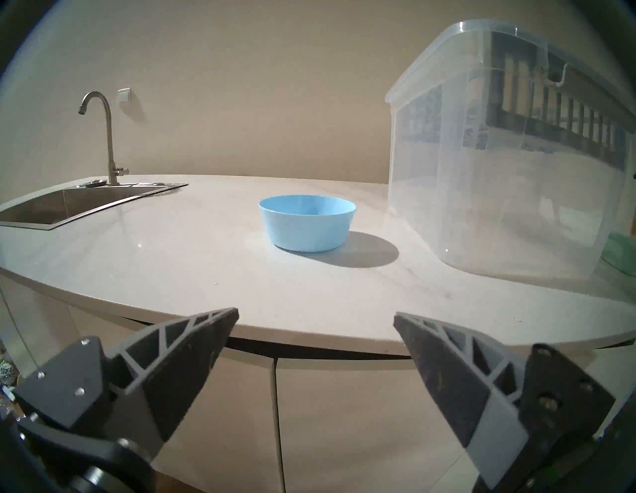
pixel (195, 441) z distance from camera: 17.9 cm
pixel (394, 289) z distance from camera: 20.9 cm
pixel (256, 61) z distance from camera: 96.3 cm
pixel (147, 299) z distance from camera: 17.4 cm
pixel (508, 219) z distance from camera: 21.4 cm
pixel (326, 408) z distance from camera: 15.7 cm
